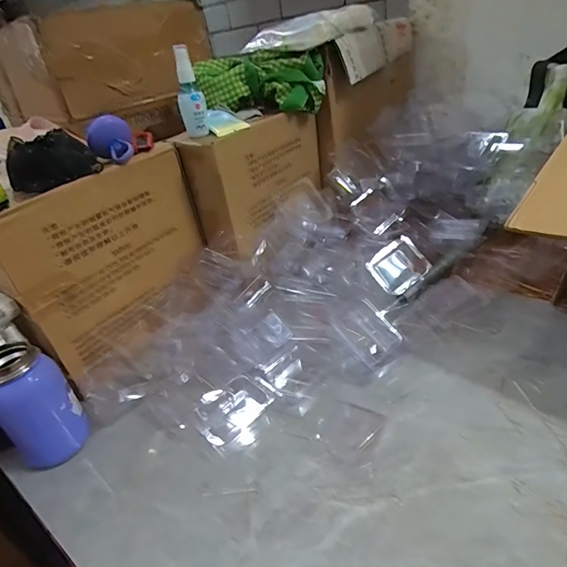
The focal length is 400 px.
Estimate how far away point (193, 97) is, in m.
0.567
